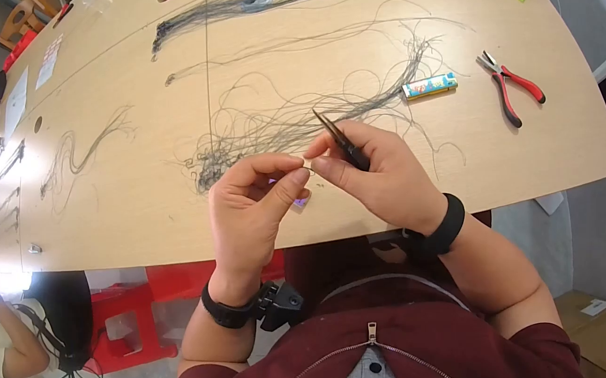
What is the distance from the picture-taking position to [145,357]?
849 mm

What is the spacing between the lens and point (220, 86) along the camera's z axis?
39.6 centimetres

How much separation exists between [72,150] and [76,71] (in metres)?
0.227

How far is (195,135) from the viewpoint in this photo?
38.9 centimetres

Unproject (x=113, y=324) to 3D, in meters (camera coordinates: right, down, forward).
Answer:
(-0.962, 0.693, 1.119)

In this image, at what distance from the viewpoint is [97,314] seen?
0.964 m

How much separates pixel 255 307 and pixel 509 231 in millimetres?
896

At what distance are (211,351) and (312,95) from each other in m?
0.346

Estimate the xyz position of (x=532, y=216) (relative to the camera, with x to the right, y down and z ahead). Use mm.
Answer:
(805, 81, 761)

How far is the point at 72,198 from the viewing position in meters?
0.431

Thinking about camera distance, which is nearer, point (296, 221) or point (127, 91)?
point (296, 221)

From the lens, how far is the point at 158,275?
656mm

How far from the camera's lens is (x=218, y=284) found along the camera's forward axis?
0.243m

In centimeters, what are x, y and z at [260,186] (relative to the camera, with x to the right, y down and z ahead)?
(-3.8, -0.3, 25.5)

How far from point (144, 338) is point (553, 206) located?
1.640m

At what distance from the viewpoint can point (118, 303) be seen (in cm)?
95.8

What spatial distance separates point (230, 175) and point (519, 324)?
1.034 feet

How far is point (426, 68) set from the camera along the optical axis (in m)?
0.346

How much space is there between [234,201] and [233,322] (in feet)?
0.442
